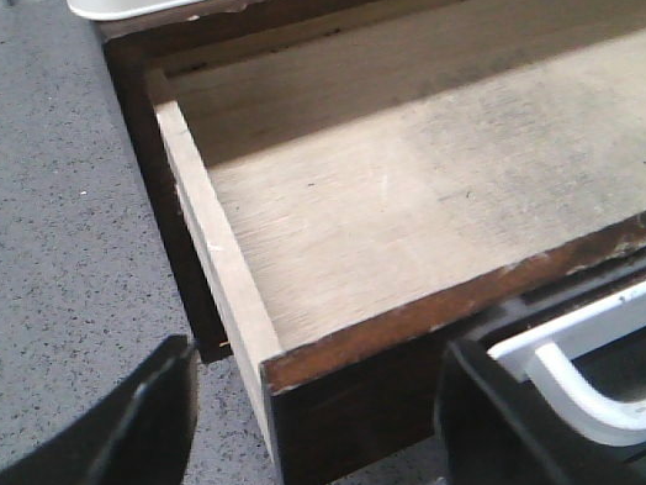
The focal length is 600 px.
For my depth test, please say which of the point at (x=360, y=316) and the point at (x=427, y=167) is the farther object. Format: JSON
Answer: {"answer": "point at (x=427, y=167)"}
The point at (x=217, y=339) is it farther from camera than the point at (x=567, y=378)? Format: JSON
Answer: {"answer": true}
I'd like to know the distance between the point at (x=217, y=339) and the point at (x=224, y=178). Measure in centimetres. Format: JSON
Answer: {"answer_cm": 10.5}
